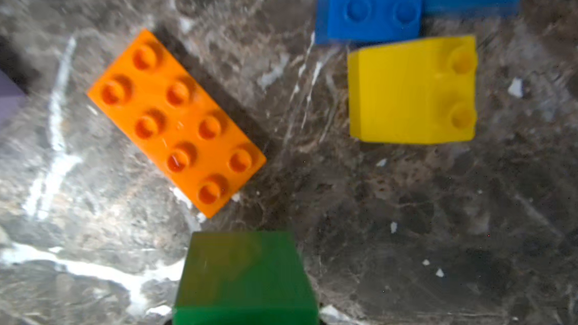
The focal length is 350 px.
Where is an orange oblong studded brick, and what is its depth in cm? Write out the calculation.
Position in the image: (148, 94)
Edge pixels: (115, 60), (240, 187)
Size in the image = √((240 − 115)² + (187 − 60)²) = 178 px
Real size ≈ 6.4 cm
Distance from the camera = focal length × real size / size in the image = 350 × 6.4 / 178 = 12.6 cm
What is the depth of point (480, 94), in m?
0.142
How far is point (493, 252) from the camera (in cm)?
15.1
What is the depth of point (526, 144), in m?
0.146
